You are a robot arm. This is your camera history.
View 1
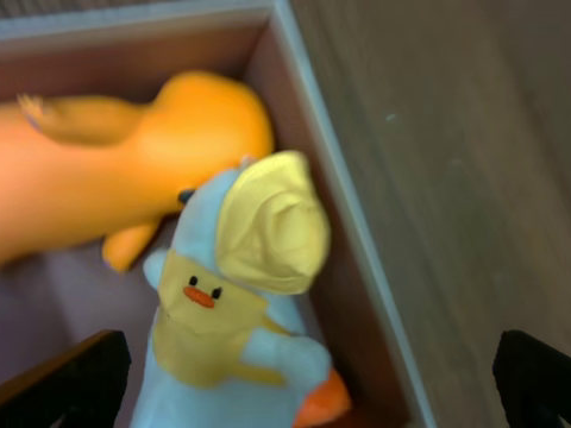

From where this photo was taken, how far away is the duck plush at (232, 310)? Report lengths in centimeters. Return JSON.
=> {"result_cm": 15.8}
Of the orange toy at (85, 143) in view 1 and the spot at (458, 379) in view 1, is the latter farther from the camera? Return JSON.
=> {"result": true}
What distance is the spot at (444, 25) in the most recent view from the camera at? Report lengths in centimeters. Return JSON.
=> {"result_cm": 29.6}
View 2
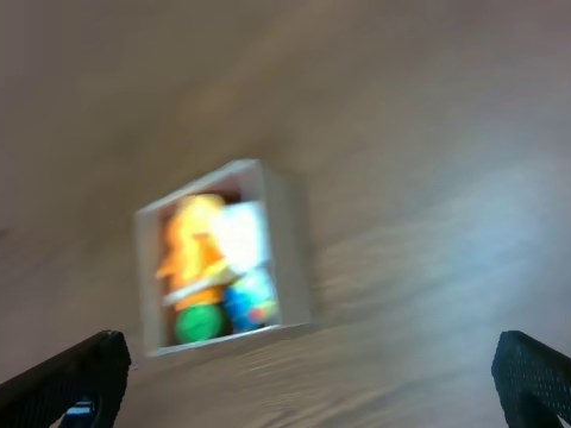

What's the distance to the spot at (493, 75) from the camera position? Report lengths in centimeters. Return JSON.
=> {"result_cm": 38.6}
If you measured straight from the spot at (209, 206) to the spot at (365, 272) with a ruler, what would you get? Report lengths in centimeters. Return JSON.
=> {"result_cm": 20.9}
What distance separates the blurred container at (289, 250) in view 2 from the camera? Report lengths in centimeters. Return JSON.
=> {"result_cm": 46.2}
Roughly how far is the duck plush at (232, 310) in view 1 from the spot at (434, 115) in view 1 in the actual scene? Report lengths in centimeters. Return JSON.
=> {"result_cm": 21.5}
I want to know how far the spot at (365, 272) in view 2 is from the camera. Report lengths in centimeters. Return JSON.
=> {"result_cm": 43.3}
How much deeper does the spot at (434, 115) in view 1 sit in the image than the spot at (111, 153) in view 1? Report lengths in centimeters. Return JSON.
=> {"result_cm": 13.3}
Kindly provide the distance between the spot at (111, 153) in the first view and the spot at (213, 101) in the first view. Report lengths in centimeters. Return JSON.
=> {"result_cm": 4.8}
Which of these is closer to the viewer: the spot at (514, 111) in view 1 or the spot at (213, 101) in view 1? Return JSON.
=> {"result": "spot at (213, 101) in view 1"}
